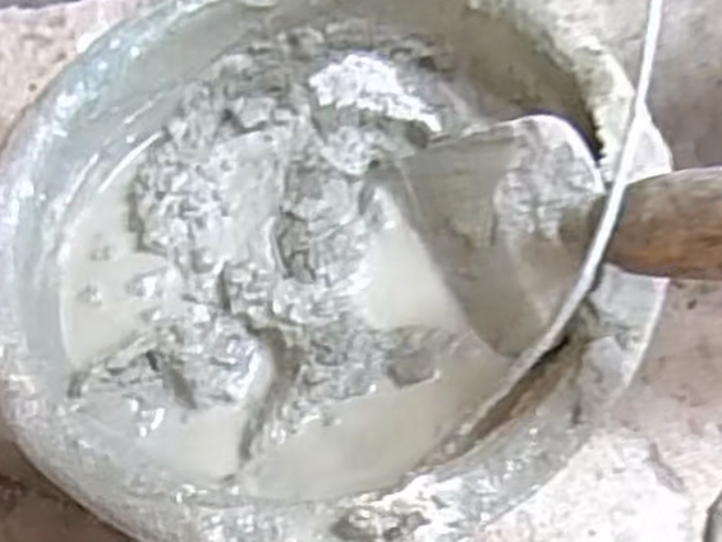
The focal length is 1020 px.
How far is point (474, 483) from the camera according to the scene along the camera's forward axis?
1.066 ft

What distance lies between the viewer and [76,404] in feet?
1.204

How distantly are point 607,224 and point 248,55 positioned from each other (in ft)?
0.715

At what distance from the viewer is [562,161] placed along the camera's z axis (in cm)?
37.1

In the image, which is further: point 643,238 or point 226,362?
point 226,362

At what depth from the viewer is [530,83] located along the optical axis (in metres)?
0.421

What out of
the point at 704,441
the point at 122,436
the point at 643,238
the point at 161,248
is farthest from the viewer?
the point at 704,441

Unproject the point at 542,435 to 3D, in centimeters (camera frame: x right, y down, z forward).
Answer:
(6.0, 5.4, 33.1)

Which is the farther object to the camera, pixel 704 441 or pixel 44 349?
pixel 704 441

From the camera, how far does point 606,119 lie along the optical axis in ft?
1.245

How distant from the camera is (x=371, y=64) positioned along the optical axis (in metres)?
0.439

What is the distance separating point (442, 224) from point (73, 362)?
0.153m

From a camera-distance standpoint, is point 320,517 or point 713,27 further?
point 713,27

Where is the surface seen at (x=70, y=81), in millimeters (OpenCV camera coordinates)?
(-116, -76, 418)

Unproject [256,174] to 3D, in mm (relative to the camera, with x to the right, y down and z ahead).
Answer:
(-43, -40, 428)

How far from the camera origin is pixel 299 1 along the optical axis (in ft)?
1.433

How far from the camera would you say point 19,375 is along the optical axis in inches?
14.35

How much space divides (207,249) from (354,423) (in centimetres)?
9.5

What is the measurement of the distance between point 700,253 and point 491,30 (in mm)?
175

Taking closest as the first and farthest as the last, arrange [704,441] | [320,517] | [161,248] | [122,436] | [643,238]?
[643,238]
[320,517]
[122,436]
[161,248]
[704,441]

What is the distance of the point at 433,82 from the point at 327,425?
0.158 meters

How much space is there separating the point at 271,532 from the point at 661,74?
392 millimetres

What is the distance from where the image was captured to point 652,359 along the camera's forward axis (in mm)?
508
